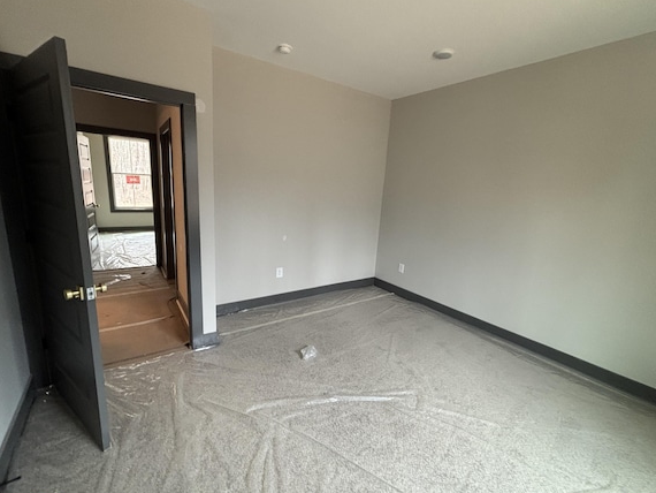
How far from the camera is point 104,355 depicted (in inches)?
99.5

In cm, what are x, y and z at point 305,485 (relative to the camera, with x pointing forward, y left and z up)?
(147, 11, -118)

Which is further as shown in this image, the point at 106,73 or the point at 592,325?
the point at 592,325

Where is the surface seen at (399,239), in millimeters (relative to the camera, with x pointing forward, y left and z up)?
(4074, -1005, 102)

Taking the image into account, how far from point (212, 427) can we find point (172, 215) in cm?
305

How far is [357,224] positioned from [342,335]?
1710 mm

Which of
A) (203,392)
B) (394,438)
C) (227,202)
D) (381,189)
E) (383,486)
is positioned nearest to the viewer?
(383,486)

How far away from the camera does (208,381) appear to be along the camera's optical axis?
223 centimetres

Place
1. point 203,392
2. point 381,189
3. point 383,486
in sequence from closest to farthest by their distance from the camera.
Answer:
point 383,486, point 203,392, point 381,189

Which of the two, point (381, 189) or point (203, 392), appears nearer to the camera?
point (203, 392)

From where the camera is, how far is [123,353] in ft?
8.43

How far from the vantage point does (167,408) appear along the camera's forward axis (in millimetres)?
1963

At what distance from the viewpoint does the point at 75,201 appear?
4.47 ft

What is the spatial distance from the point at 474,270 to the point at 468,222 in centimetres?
53

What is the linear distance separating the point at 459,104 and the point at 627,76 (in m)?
1.39

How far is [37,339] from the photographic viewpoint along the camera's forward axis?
2.07 metres

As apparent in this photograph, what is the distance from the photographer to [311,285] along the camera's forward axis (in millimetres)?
3972

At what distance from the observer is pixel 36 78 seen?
148cm

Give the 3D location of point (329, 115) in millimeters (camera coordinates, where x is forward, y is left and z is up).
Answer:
(3619, -32, 1580)

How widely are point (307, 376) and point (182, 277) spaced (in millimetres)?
1779

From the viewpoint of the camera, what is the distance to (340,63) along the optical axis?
2.99 meters

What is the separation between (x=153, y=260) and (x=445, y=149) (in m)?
4.95

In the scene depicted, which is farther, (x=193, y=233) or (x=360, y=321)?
(x=360, y=321)
